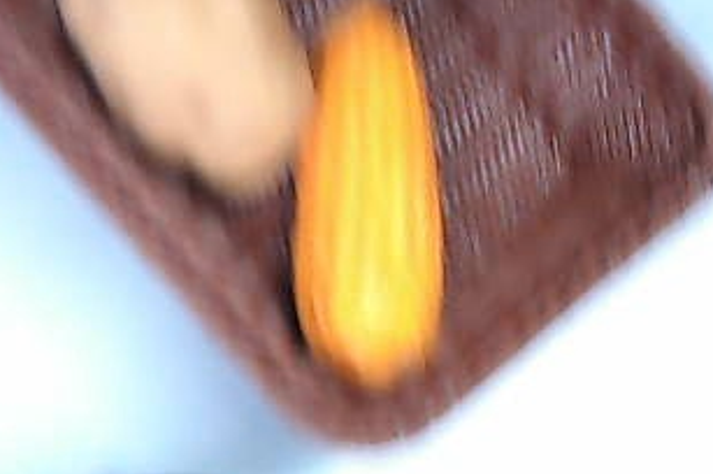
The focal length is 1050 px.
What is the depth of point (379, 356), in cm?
32.8
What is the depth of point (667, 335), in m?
0.484
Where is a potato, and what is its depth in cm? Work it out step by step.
Location: (179, 29)
Edge pixels: (105, 99), (277, 1)
Size in the image = sqrt((277 - 105)^2 + (99 - 1)^2) = 198 px
True size: about 6.4 cm
Depth = focal length * true size / size in the image = 1050 * 6.4 / 198 = 33.9 cm
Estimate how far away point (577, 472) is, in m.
0.454
